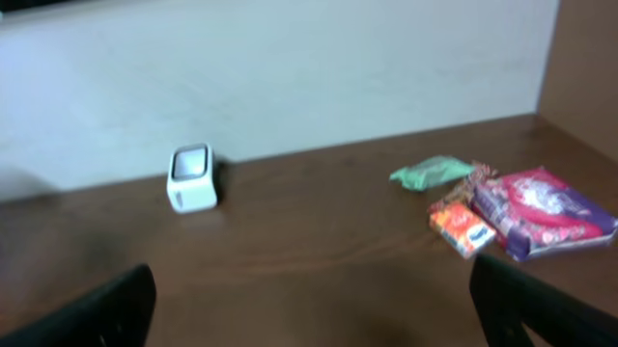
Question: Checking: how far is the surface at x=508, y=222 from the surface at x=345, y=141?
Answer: 0.397 meters

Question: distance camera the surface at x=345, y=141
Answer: 0.742 meters

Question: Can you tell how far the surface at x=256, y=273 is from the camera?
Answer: 0.470 meters

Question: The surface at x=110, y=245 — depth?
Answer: 0.575 meters

